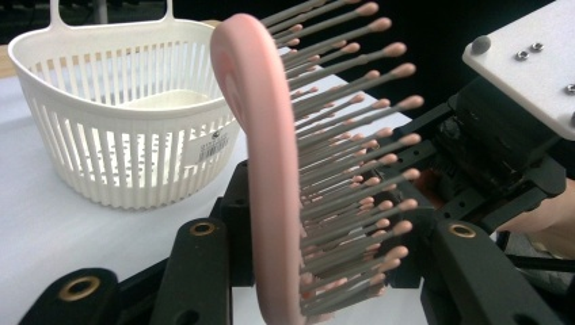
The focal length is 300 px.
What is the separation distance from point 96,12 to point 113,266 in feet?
5.80

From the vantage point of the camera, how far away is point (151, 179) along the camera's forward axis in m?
0.21

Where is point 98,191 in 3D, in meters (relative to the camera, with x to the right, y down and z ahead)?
(-0.137, 0.021, 0.211)

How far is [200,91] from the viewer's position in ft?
1.01

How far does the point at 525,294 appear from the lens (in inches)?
2.01

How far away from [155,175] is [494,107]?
0.675ft

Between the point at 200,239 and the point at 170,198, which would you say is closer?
the point at 200,239

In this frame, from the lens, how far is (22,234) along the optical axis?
0.19m

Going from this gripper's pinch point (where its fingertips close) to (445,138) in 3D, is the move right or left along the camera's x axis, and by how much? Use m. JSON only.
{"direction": "right", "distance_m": 0.080}

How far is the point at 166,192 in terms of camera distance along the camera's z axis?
22.5 centimetres

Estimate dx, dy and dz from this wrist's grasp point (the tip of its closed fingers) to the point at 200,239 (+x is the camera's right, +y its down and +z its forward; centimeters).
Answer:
(-2.9, 1.0, -4.7)

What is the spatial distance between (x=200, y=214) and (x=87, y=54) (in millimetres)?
147

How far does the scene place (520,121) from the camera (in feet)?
0.42

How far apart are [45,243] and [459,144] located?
267 mm

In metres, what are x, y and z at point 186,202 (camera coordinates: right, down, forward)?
(-0.087, 0.034, 0.251)

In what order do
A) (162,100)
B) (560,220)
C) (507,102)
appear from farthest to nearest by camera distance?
(162,100) > (560,220) > (507,102)

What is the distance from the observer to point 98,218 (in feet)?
0.71

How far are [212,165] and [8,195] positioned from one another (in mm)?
143

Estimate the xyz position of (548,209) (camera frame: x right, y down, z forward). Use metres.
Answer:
(0.162, 0.029, 0.181)

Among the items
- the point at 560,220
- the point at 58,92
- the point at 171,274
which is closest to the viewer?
the point at 171,274

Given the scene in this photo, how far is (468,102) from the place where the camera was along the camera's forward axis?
14.6cm

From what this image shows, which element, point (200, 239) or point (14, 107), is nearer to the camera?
point (200, 239)

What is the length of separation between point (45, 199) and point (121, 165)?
79mm

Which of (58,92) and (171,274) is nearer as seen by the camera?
(171,274)

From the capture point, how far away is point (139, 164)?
0.20 m

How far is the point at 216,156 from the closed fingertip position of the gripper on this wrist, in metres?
0.14

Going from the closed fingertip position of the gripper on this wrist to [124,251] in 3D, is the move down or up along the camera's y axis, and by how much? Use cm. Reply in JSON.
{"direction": "down", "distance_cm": 5.5}
